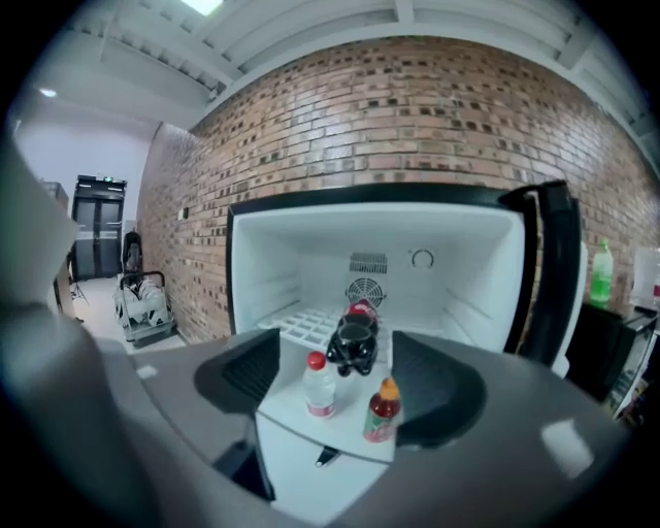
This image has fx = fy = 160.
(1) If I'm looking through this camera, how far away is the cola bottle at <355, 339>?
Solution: Close to 15.9 cm.
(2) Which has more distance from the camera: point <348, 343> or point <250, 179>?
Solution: It would be point <250, 179>.
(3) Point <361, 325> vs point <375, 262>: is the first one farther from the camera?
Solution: no
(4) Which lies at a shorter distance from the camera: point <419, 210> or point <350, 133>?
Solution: Pretty sure it's point <419, 210>.
